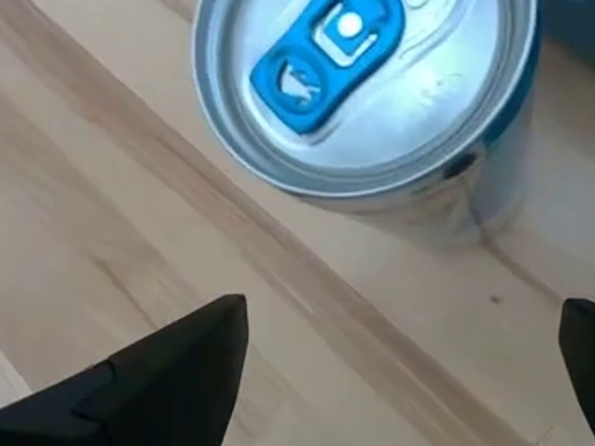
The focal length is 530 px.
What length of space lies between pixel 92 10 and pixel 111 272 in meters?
0.133

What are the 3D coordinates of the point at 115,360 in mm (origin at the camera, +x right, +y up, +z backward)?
(-25, -19, -77)

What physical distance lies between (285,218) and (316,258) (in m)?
0.022

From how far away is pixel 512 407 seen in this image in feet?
0.598

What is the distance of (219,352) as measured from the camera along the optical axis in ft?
0.296

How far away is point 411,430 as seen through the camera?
19.5 centimetres

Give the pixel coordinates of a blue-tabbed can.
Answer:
(363, 64)

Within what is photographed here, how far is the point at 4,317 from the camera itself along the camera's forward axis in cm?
27.9

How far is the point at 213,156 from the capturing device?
24.1 centimetres

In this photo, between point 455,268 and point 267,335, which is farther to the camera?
point 267,335

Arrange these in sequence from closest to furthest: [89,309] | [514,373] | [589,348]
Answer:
[589,348]
[514,373]
[89,309]

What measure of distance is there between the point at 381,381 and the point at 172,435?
13.9 cm

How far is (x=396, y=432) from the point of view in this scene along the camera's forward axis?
0.647 ft

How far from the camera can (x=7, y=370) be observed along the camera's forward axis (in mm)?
274

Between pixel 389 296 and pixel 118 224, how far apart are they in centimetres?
13.3

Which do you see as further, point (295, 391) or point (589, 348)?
point (295, 391)

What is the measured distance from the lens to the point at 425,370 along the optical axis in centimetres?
19.5

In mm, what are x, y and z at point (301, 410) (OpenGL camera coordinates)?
(2, -75, -213)
